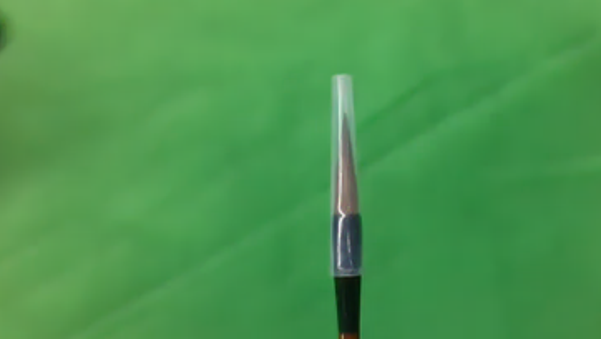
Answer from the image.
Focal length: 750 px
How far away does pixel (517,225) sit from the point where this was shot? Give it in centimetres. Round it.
35 cm.
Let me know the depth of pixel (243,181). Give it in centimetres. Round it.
36 cm.
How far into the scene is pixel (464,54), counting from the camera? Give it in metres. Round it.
0.33 m.
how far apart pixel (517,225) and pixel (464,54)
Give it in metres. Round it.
0.09 m.
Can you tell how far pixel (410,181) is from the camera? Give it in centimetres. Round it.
35 cm.
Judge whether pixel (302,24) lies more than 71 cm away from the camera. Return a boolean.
False
